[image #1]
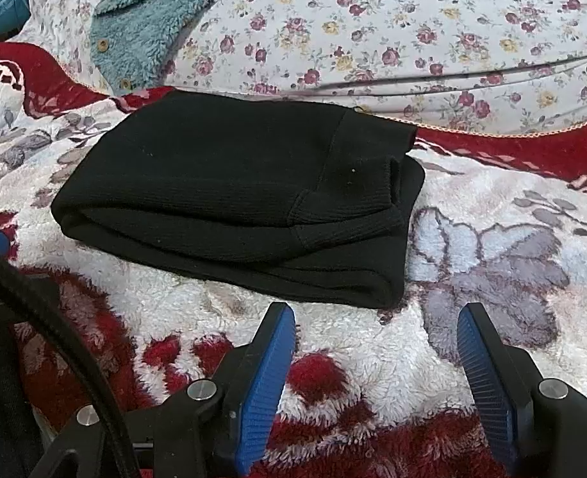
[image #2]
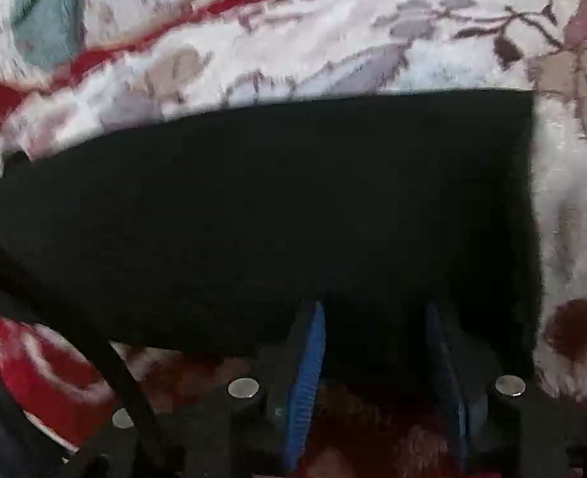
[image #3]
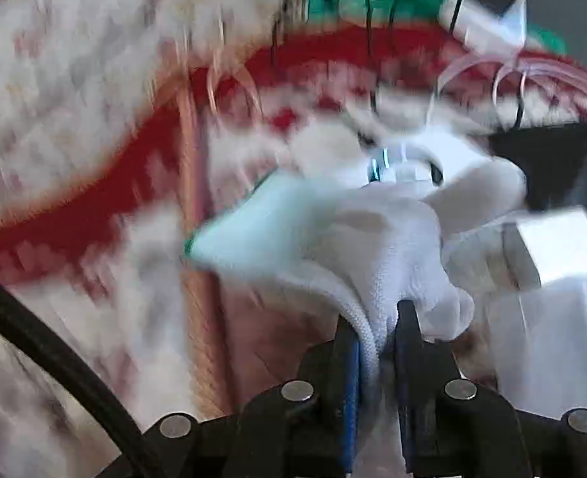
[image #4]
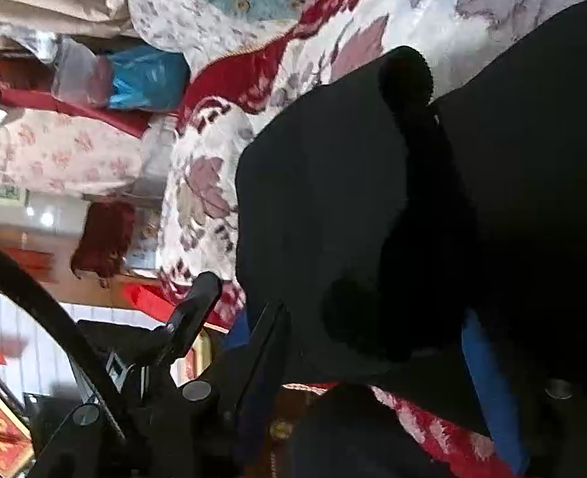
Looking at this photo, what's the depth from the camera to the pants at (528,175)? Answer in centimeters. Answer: 9.5 centimeters
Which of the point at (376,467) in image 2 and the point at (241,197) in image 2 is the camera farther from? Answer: The point at (241,197) in image 2
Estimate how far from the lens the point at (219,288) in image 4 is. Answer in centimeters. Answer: 22.2 centimeters
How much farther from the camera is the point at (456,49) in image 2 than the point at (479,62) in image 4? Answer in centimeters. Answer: 4.0 centimeters
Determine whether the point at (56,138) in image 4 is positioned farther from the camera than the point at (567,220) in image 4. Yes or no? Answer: Yes
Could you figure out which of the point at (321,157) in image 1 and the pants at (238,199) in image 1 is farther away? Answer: The point at (321,157) in image 1
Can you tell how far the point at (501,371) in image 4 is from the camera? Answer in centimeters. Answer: 7.8 centimeters
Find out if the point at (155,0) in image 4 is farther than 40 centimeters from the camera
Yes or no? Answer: Yes
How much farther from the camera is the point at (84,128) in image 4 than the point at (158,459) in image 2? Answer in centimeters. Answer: 142.0 centimeters
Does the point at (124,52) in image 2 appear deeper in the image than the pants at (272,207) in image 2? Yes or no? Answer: Yes
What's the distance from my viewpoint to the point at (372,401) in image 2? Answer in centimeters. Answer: 12.2 centimeters
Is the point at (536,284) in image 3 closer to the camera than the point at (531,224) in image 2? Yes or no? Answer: No
